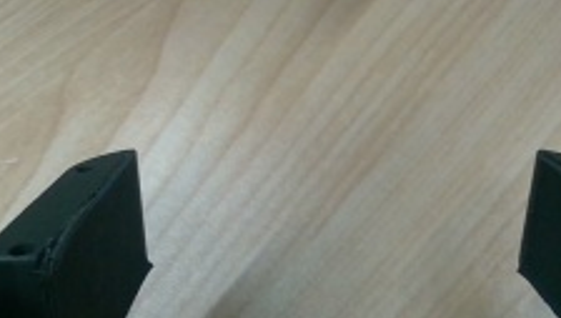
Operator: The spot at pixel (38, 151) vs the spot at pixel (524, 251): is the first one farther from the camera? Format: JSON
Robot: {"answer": true}
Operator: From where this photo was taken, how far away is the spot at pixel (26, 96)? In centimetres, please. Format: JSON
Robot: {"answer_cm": 15.6}
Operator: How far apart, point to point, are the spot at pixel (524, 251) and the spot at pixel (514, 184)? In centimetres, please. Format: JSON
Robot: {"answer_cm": 2.0}
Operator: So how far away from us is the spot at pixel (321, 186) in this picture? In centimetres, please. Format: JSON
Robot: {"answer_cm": 13.3}
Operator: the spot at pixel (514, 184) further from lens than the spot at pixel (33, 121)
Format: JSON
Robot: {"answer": false}
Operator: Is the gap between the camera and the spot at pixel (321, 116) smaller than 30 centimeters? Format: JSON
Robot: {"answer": true}
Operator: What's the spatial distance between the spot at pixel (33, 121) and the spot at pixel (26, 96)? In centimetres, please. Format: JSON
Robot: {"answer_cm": 1.0}
